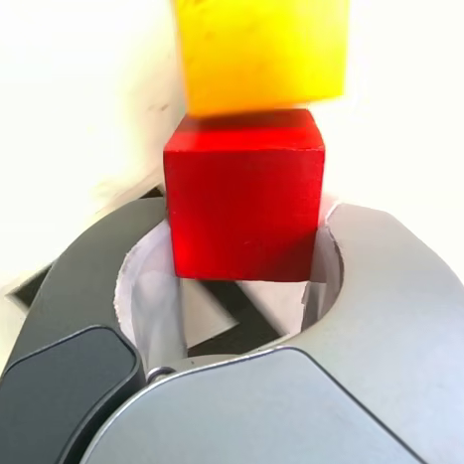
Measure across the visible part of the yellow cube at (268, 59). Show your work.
Actual size ≈ 3.9 cm
Edge pixels: (181, 59), (346, 59)
Apparent size = 346 − 181 = 165 px
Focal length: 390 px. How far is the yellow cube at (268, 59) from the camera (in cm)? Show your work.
Distance from the camera = focal length × actual size ÷ apparent size = 390 × 3.9 ÷ 165 = 9.2 cm
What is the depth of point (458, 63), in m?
0.12
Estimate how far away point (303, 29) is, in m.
0.09
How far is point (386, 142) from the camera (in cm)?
13.7
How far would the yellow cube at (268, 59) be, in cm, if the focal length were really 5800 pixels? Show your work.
Distance from the camera = focal length × actual size ÷ apparent size = 5800 × 3.9 ÷ 165 = 137.1 cm
